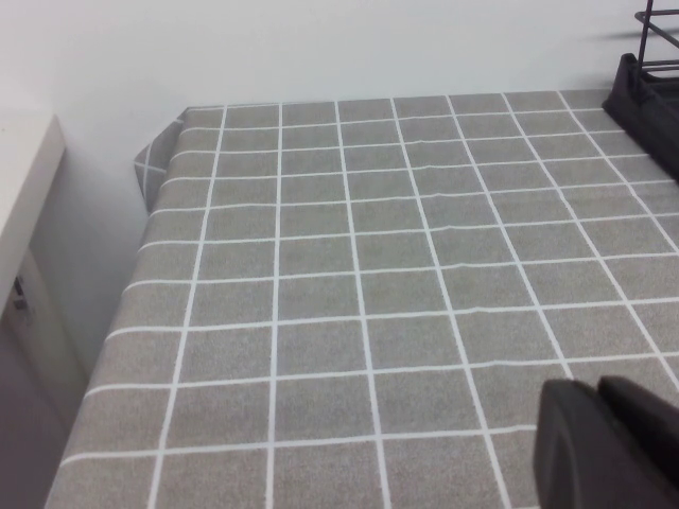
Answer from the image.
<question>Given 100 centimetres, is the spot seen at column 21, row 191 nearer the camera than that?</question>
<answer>Yes</answer>
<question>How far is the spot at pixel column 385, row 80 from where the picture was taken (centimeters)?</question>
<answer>56.0</answer>
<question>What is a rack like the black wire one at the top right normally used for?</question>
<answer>Holding or storing items</answer>
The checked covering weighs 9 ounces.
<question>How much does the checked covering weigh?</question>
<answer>9 ounces</answer>
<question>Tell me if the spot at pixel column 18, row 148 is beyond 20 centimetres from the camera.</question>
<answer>Yes</answer>
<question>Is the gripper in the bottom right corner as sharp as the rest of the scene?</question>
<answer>No, it looks dark and blurry compared with the surface behind it.</answer>
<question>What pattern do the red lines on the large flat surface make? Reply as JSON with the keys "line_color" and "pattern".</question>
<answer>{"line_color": "white, not red", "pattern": "grid"}</answer>
